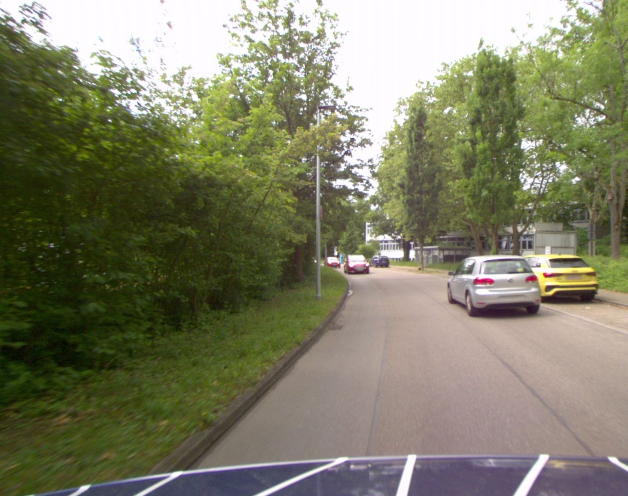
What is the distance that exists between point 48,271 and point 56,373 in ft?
5.11

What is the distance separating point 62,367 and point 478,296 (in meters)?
6.89

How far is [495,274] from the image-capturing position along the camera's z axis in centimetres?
781

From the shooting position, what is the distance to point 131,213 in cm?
598

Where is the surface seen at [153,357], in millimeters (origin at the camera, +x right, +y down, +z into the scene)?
(-2392, 1763, 7046)

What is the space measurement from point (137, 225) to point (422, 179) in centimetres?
2710

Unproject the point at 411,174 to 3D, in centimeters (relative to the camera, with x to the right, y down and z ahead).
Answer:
(826, -607, 3156)

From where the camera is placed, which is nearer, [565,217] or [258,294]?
[258,294]

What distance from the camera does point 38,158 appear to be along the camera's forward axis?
537 cm

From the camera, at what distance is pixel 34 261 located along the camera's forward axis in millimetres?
5964

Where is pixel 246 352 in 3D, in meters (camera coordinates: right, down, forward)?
(-0.90, 1.56, 6.22)

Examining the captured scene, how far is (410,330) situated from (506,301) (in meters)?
2.20

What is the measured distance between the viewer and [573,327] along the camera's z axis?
711cm

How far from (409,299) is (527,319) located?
19.8 ft

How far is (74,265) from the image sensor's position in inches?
225

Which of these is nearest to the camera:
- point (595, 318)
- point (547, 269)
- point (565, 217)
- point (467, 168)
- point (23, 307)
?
point (23, 307)

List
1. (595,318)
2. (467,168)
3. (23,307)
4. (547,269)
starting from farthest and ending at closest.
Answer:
(467,168) → (547,269) → (595,318) → (23,307)

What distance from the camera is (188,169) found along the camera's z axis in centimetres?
657

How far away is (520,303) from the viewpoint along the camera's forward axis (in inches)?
296

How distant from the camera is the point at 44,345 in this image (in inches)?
206

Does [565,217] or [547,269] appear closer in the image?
[547,269]

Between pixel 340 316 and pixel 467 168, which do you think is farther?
pixel 467 168

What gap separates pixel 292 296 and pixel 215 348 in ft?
26.4
